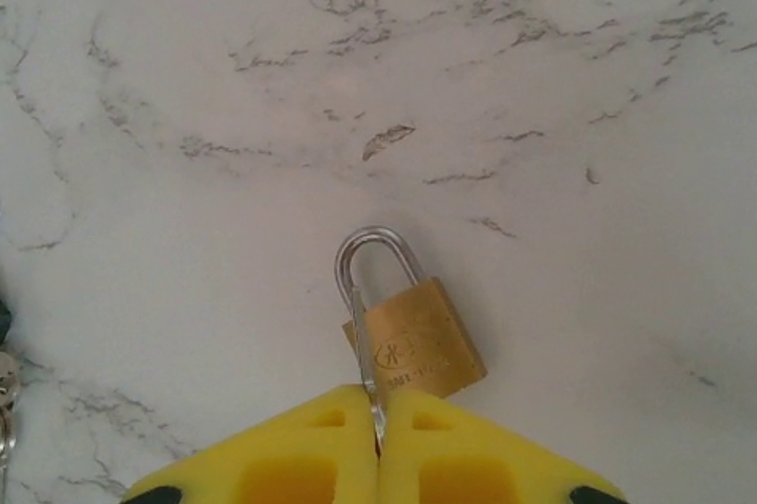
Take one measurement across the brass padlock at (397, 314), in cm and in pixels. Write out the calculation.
Physical span ≈ 2.0 cm
Endpoints: (367, 330), (445, 291)
Span in the image = √((445 - 367)² + (330 - 291)²) = 87 px
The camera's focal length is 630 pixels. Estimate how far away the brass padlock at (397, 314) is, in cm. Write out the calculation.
Depth = focal length · physical span / span in the image = 630 · 2.0 / 87 = 14.5 cm
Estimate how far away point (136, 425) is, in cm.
17.5
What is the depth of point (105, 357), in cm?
18.2
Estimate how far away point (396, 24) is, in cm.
15.6
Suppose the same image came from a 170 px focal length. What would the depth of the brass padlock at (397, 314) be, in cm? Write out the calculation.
Depth = focal length · physical span / span in the image = 170 · 2.0 / 87 = 3.9 cm
